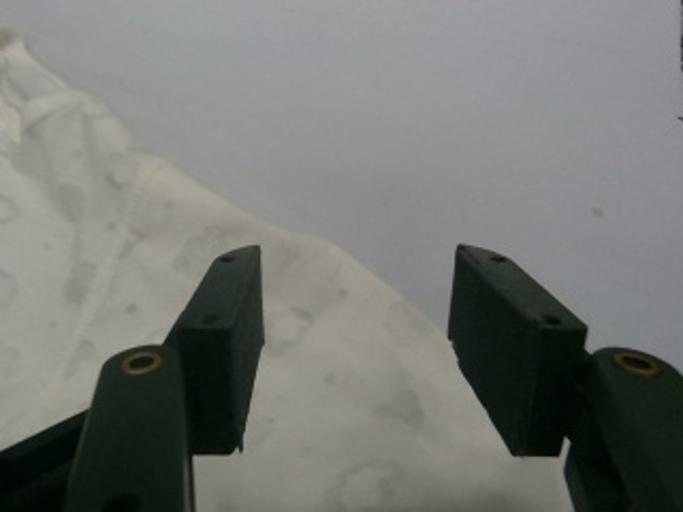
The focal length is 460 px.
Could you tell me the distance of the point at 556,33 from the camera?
242 mm

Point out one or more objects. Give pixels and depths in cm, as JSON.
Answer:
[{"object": "cloth", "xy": [344, 425], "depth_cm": 13.8}]

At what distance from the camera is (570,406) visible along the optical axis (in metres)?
0.074

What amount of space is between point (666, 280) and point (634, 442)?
13.2 cm

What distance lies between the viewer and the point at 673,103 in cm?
21.2

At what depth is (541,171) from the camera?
7.53 inches

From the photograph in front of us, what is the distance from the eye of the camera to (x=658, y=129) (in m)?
0.204

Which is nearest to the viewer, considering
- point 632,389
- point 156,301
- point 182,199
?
point 632,389

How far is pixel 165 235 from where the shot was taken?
17.7 cm

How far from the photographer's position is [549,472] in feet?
0.426

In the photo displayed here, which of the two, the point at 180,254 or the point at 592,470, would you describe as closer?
the point at 592,470

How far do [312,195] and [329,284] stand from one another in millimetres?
42

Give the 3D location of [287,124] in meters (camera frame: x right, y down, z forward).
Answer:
(-0.025, -0.060, 0.210)

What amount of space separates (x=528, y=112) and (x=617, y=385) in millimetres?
173

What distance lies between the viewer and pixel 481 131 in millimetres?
205

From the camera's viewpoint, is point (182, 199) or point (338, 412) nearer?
point (338, 412)

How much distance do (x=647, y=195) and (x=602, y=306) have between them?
0.057 meters

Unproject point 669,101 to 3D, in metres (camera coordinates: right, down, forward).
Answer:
(0.145, -0.069, 0.213)
